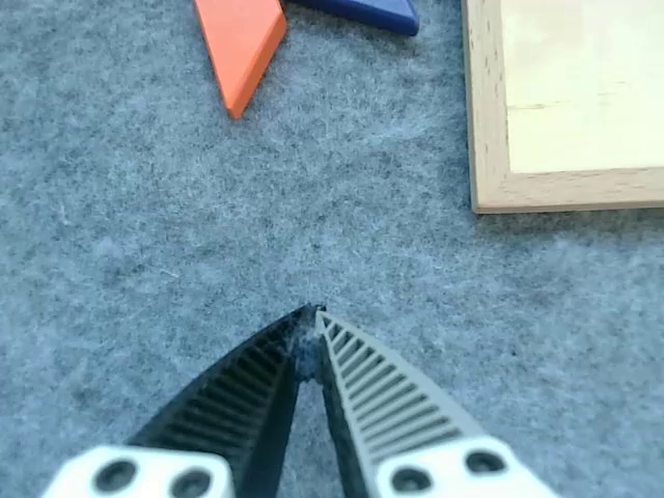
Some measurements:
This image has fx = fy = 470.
real distance the spot at (273, 298) to the spot at (629, 349) ... 9.9 cm.
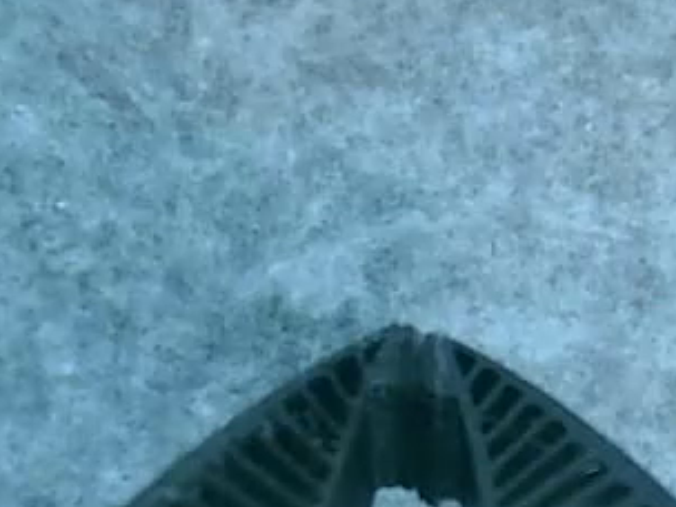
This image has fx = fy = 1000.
real distance the spot at (23, 439) to the spot at (34, 287) ... 2.0 cm.
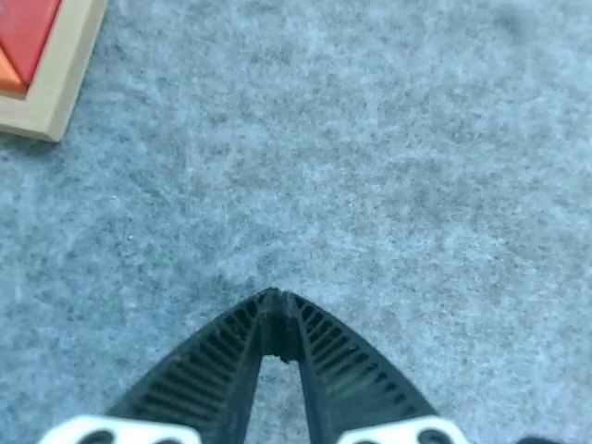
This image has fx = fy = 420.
real distance the spot at (250, 254) to the spot at (253, 108) ... 5.1 cm.
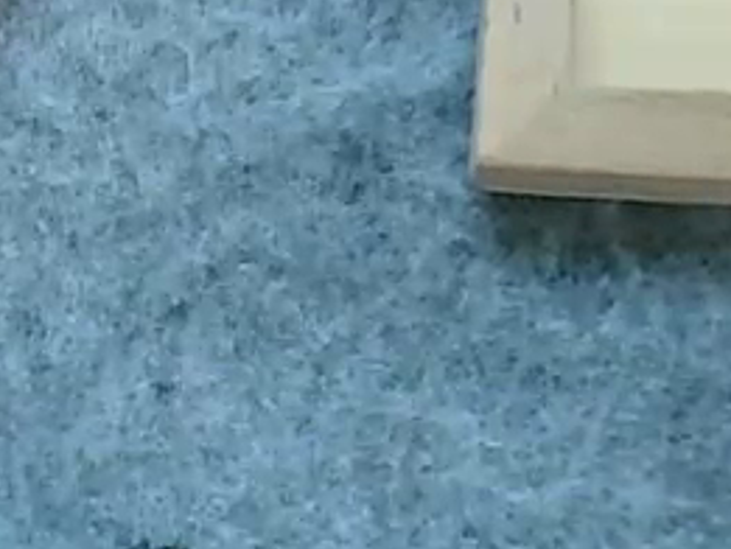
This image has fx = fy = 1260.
real distance the spot at (477, 474) to the spot at (569, 275) ... 2.4 cm.
